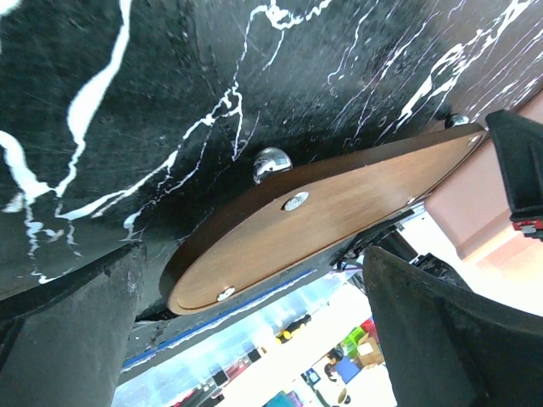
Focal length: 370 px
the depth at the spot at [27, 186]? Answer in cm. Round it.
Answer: 10 cm
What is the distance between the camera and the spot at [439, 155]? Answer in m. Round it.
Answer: 0.26 m
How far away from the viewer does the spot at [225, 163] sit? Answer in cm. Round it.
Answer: 15 cm
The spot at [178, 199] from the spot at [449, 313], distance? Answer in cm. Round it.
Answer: 11 cm
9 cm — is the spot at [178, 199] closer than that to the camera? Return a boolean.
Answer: false
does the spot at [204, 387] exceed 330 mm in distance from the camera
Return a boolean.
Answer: true
